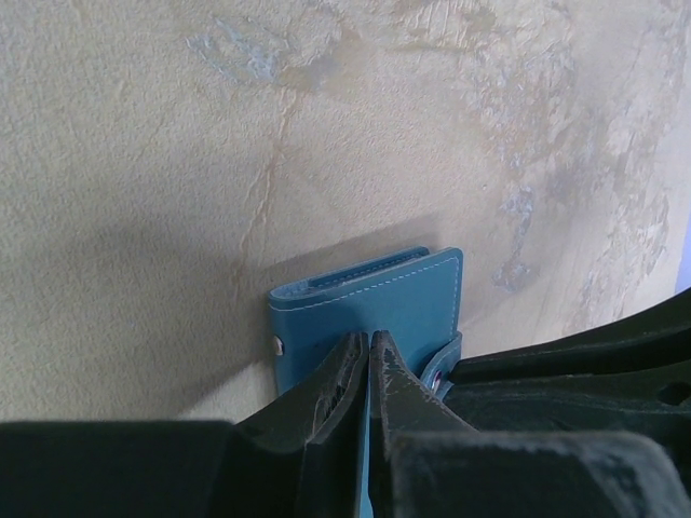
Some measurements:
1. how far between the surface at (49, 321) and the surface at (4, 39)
0.058 m
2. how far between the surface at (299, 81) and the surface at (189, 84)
0.032 m
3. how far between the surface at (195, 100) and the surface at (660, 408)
0.154 m
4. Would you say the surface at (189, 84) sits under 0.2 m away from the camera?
yes
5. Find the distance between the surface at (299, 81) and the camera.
0.137 m
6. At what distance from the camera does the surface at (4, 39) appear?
0.096 m
